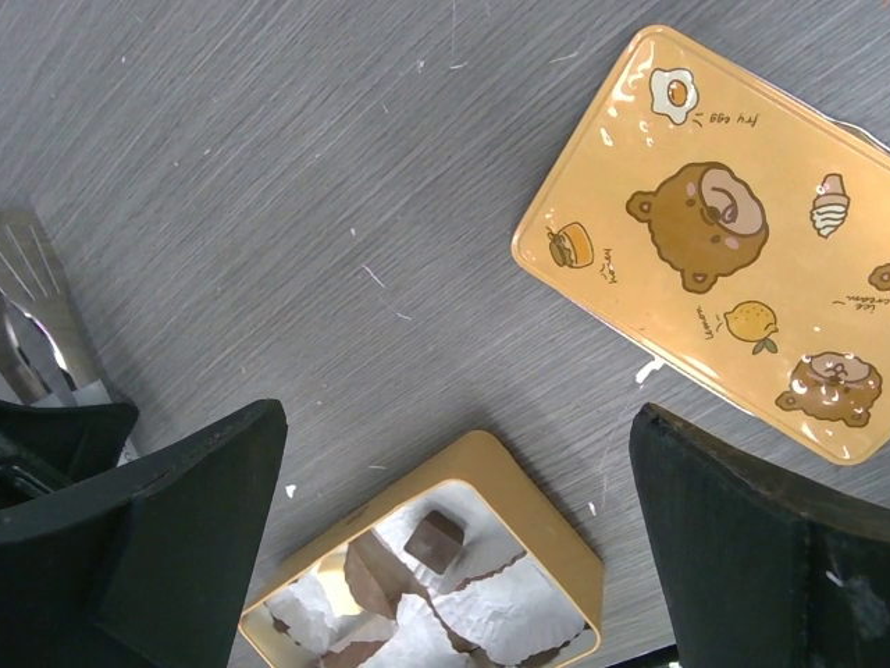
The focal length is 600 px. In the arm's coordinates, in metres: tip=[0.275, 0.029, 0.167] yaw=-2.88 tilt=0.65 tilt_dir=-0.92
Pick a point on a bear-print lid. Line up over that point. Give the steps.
Bear-print lid: at (730, 226)
Going straight down, the gripper lands at: (545, 291)
Gap right in the image ≈ 0.080 m
Gap up in the image ≈ 0.036 m
Image right, in the arm's axes = (cos(yaw), sin(yaw)) = (cos(-2.88), sin(-2.88)) = (-0.966, -0.259)
Image up, in the arm's axes = (-sin(yaw), cos(yaw)) = (0.259, -0.966)
Move = gap right * image right + gap up * image up = 0.080 * (-0.966, -0.259) + 0.036 * (0.259, -0.966) = (-0.068, -0.055) m
Goal = tip + move = (0.275, 0.029) + (-0.068, -0.055) = (0.207, -0.026) m
Distance to move = sqrt((-0.068)^2 + (-0.055)^2) = 0.087 m
Lined up to begin with (within 0.02 m)? 0.087 >= 0.02, so no
